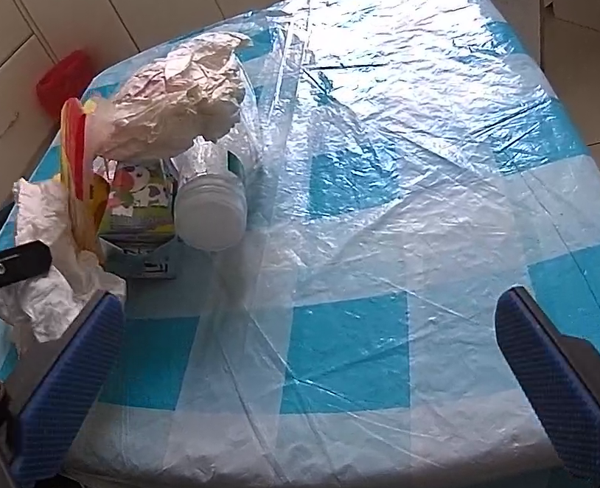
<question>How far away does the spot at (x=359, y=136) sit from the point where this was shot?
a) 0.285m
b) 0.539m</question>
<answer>a</answer>
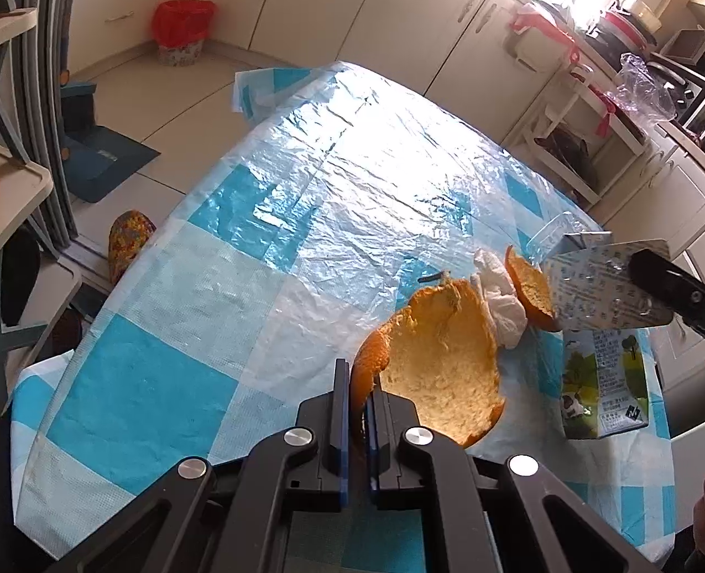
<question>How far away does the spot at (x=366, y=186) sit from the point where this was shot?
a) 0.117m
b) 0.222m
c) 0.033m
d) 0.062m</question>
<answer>b</answer>
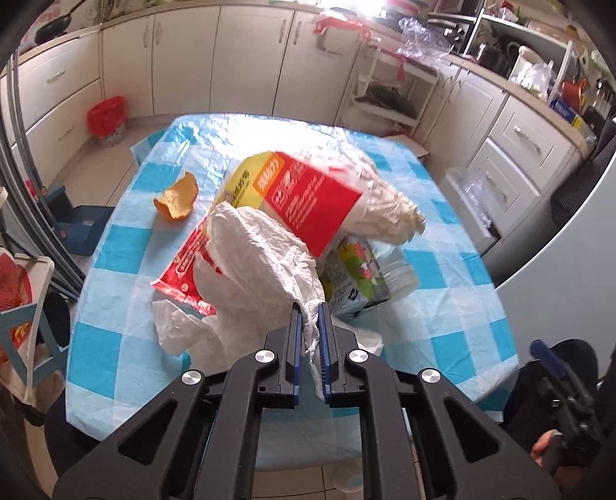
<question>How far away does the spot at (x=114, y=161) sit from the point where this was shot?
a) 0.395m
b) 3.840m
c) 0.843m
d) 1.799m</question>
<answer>c</answer>
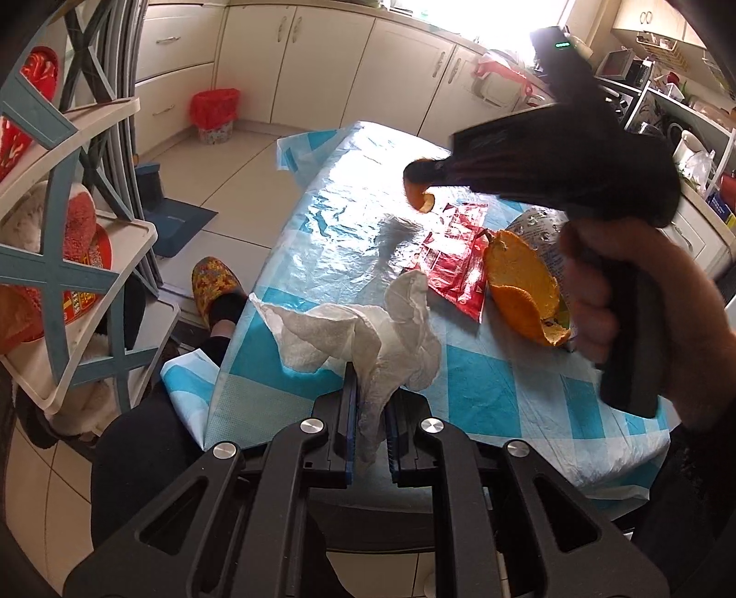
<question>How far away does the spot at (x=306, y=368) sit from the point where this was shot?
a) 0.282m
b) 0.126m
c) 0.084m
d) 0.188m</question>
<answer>b</answer>
